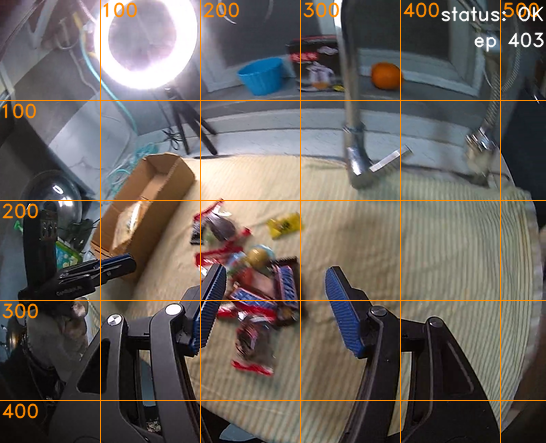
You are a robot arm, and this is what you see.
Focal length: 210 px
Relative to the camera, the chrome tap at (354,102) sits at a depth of 23.5 cm.
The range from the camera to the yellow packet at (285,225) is 29.1 cm.
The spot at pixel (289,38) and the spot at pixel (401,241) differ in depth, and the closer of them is the spot at pixel (401,241).
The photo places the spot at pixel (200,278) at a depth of 28.6 cm.
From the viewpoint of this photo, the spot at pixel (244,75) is 39.2 cm away.
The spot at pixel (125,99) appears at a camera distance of 52.2 cm.
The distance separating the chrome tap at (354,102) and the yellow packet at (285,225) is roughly 19.4 cm.
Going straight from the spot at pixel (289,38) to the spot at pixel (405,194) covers 45.8 cm.
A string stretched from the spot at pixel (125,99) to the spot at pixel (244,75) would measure 49.4 cm.
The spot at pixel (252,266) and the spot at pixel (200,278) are 8.6 cm apart.
